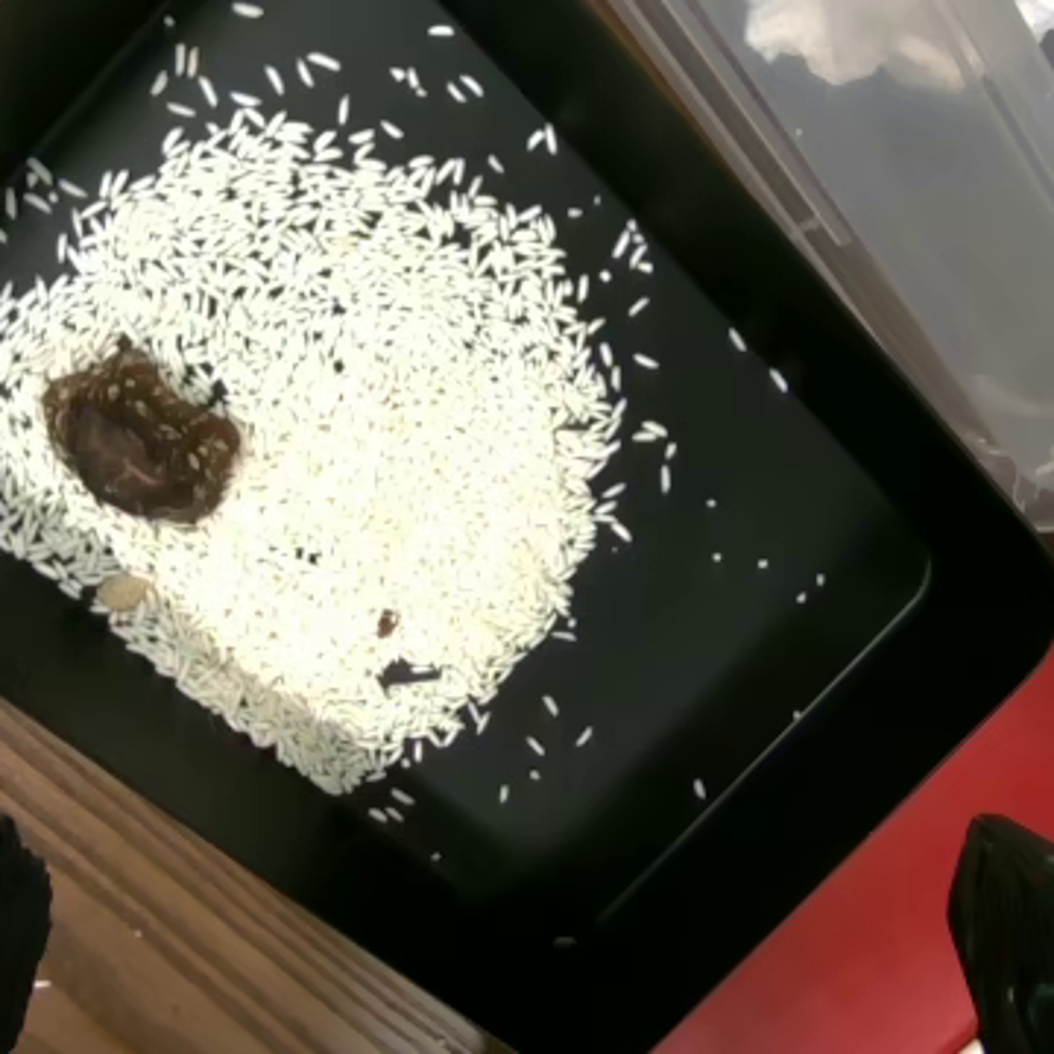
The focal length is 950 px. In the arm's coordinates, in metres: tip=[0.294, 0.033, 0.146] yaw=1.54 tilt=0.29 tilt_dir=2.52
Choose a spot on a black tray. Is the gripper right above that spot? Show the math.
Black tray: at (604, 888)
Spot straight below the gripper: (398, 536)
Gap right in the picture ≈ 0.059 m
Gap up in the picture ≈ -0.111 m
Picture right, in the arm's axes = (cos(yaw), sin(yaw)) = (cos(1.54), sin(1.54)) = (0.031, 1.000)
Picture up, in the arm's axes = (-sin(yaw), cos(yaw)) = (-1.000, 0.031)
Move = gap right * picture right + gap up * picture up = 0.059 * (0.031, 1.000) + (-0.111) * (-1.000, 0.031) = (0.113, 0.056) m
Goal = tip + move = (0.294, 0.033) + (0.113, 0.056) = (0.407, 0.089) m
Distance to move = sqrt(0.113^2 + 0.056^2) = 0.126 m
Lined up (within 0.02 m)? 0.126 >= 0.02, so no
